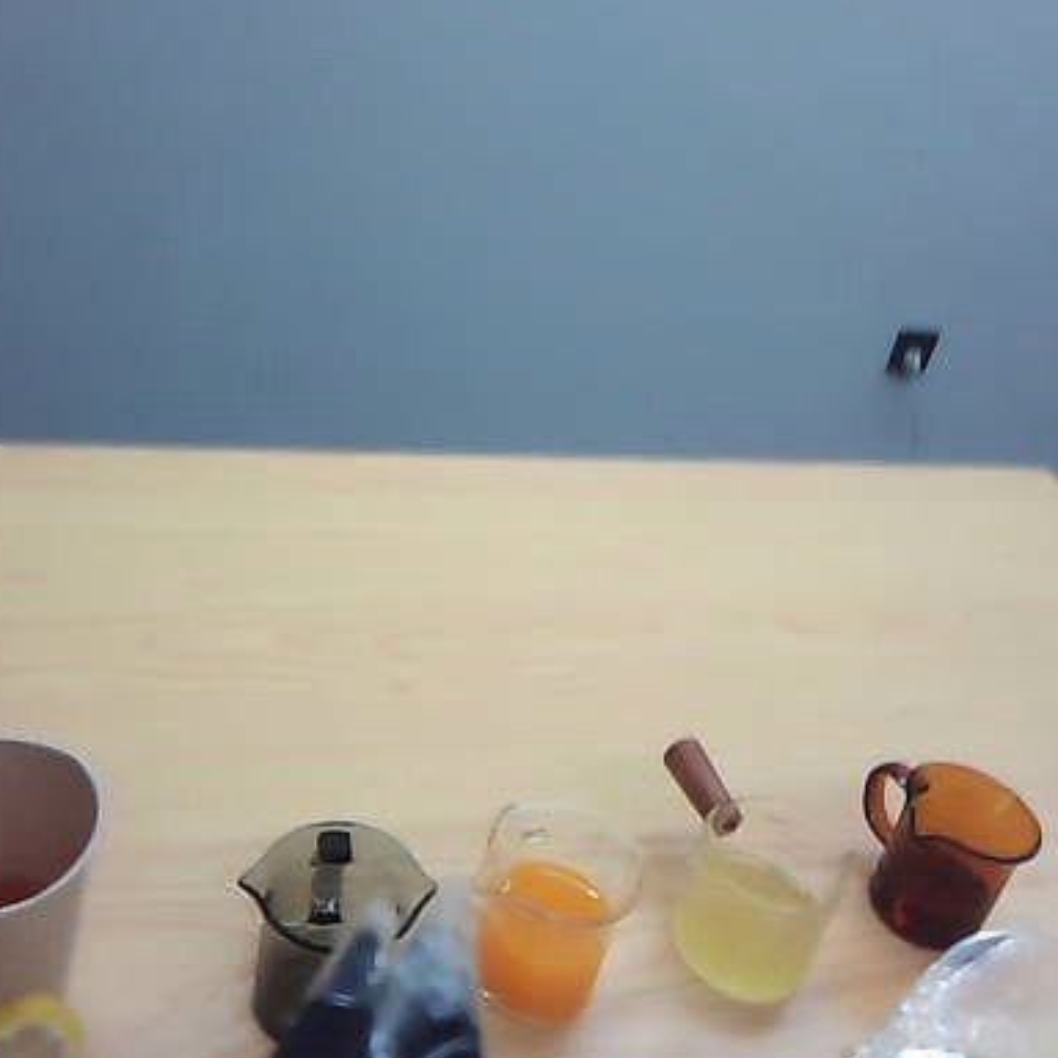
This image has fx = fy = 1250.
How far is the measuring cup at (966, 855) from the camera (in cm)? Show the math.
Physical size: about 6.1 cm
Edge pixels: (883, 855), (1034, 855)
Apparent size = 1034 - 883 = 151 px
Distance from the camera = focal length * physical size / apparent size = 1250 * 6.1 / 151 = 50.5 cm
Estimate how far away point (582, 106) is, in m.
1.83
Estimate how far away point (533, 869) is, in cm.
48.9
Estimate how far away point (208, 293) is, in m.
1.82
